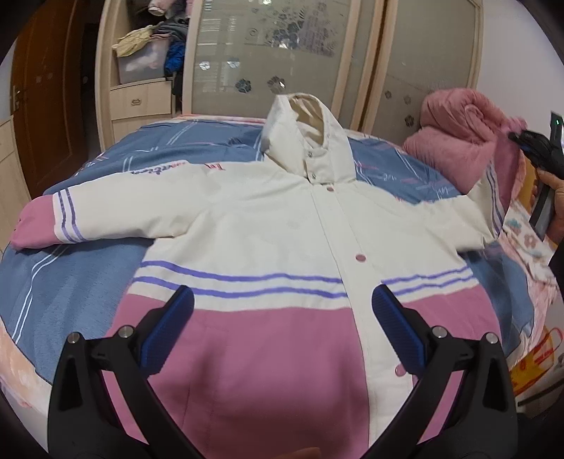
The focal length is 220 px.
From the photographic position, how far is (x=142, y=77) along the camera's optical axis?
809mm

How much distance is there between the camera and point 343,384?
0.499 feet

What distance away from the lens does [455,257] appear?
0.300m

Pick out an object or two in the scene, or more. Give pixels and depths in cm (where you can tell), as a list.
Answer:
- rolled pink quilt (465, 141)
- blue bedcover (81, 268)
- cream hooded jacket (282, 230): 31.1 cm
- floral blanket (529, 244)

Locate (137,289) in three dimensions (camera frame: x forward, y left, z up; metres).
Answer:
(0.171, 0.142, -0.063)

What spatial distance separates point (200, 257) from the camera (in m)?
0.228

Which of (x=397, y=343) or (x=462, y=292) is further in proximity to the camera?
(x=462, y=292)

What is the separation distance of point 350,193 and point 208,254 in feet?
1.051

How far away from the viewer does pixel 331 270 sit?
0.866 ft

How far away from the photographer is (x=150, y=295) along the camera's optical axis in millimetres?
171

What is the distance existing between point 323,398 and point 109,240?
0.315 m

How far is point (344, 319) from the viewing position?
0.676 feet

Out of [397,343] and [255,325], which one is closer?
[397,343]

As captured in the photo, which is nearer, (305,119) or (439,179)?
(305,119)

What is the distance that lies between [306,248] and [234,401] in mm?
210

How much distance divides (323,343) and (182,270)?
158 mm

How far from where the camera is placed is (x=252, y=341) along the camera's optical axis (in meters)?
0.167

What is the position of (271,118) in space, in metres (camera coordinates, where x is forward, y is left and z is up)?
(0.507, 0.027, 0.273)
